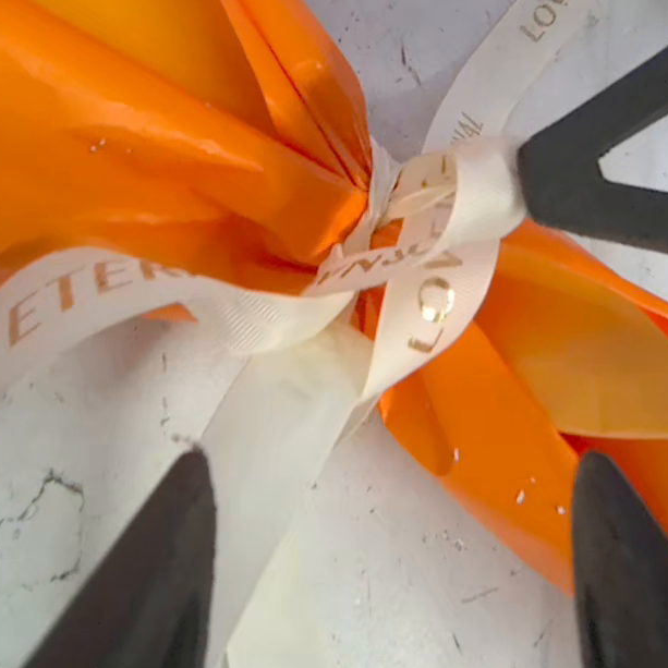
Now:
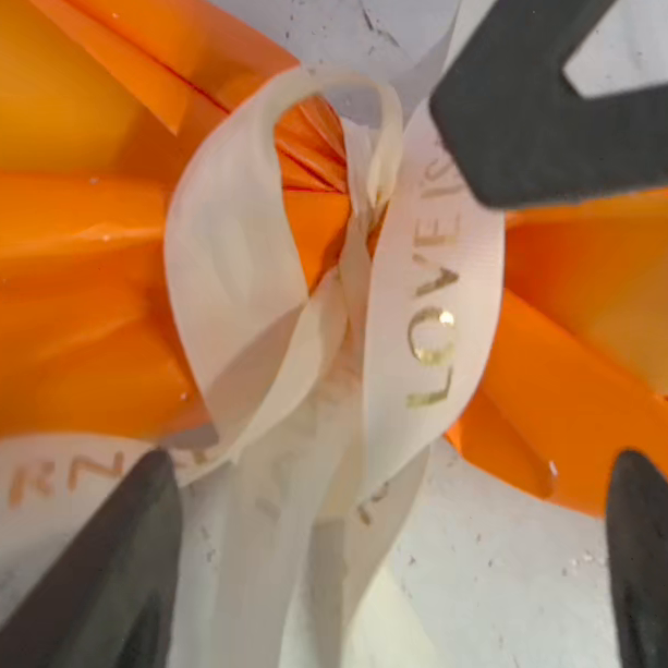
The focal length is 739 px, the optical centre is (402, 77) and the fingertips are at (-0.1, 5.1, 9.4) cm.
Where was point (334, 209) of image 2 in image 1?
[355, 202]
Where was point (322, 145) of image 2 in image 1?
[356, 147]
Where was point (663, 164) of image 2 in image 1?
[640, 232]
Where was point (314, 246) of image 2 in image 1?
[335, 224]
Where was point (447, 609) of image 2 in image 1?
[329, 533]
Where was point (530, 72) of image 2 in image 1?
[584, 153]
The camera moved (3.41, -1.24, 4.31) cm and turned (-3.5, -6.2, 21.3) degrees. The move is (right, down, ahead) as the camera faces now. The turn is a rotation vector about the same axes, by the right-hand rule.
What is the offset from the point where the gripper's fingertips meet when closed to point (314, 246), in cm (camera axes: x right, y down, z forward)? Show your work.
Match in image 1: (335, 224)
Lens distortion: small
With the camera's turn undone = (335, 224) rotated by (3.5, 6.2, -21.3) degrees = (463, 178)
Parallax in x = 463 - 314 = 149 px
Pixels from centre = 463 - 402 = 61 px
Depth = (focal length * move right - pixels from centre * move ahead) / parallax = (739 * 3.41 - 61 * 4.31) / 149 = (2519.99 - 262.91) / 149 = 2257.08 / 149 = 15.1 cm
Right of the camera ~ -1.8 cm
Down from the camera ~ 3.3 cm
Offset = (right, down, depth) - fingertips = (-1.8, 3.3, 15.1) - (-0.1, 5.1, 9.4) = (-1.7, -1.8, 5.7) cm
Between the fingers? no
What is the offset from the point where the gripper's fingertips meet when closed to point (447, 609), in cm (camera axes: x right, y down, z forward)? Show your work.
Match in image 1: (329, 533)
Lens distortion: small
With the camera's turn undone = (329, 533) rotated by (3.5, 6.2, -21.3) degrees = (566, 458)
Parallax in y = 458 - 609 = -151 px
Pixels from centre = 458 - 77 = 381 px
Depth = (focal length * move down - pixels from centre * move ahead) / parallax = (739 * (-1.24) - 381 * 4.31) / (-151) = (-916.36 - 1642.11) / (-151) = -2558.47 / (-151) = 16.9 cm
Right of the camera ~ 1.1 cm
Down from the camera ~ 11.4 cm
Offset = (right, down, depth) - fingertips = (1.1, 11.4, 16.9) - (-0.1, 5.1, 9.4) = (1.2, 6.3, 7.5) cm
Between the fingers? no
